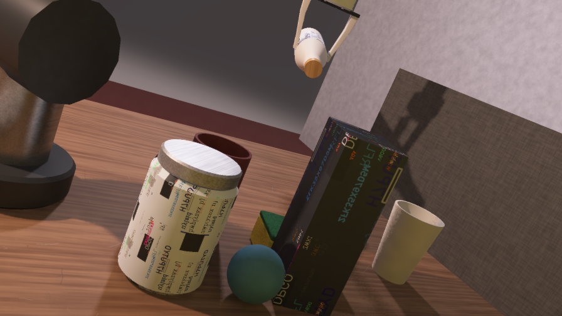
For the ball located at [255, 274] and the bottle located at [310, 52], whose distance to the camera is larger?
=> bottle
Who's farther from the camera here, the jar located at [179, 217] or the cup located at [405, 241]?
=> cup
what is distance between the cup located at [405, 241] and the jar located at [179, 217]
Report lengths in inches. Just the number.
=> 13.7
Depth to the surface at [121, 163], please. Report lengths in inches. Just the number.
=> 26.5
Estimate the camera's range to the surface at [354, 195]. Report lengths in inches. Just the number.
=> 18.3
